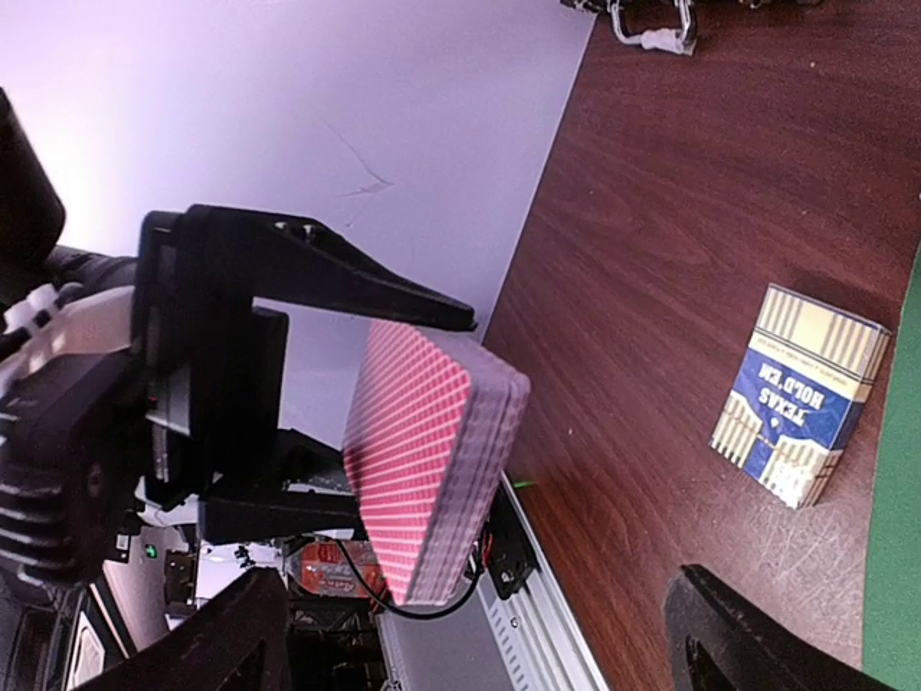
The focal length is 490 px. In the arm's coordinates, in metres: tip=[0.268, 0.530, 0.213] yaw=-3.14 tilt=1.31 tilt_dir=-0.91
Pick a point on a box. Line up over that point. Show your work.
Box: pixel (813, 356)
Where the gripper would land: (475, 603)
Error right in the image ≈ 0.005 m
Error up in the image ≈ 0.081 m
Image right, in the arm's axes = (cos(yaw), sin(yaw)) = (cos(-3.14), sin(-3.14)) = (-1.000, -0.002)
Image up, in the arm's axes = (-sin(yaw), cos(yaw)) = (0.002, -1.000)
Move = error right × image right + error up × image up = 0.005 × (-1.000, -0.002) + 0.081 × (0.002, -1.000) = (-0.005, -0.081) m
New position = tip + move = (0.268, 0.530) + (-0.005, -0.081) = (0.263, 0.449) m
Length of the move = √((-0.005)² + (-0.081)²) = 0.081 m
Lined up already (within 0.02 m)? 0.081 ≥ 0.02, so no
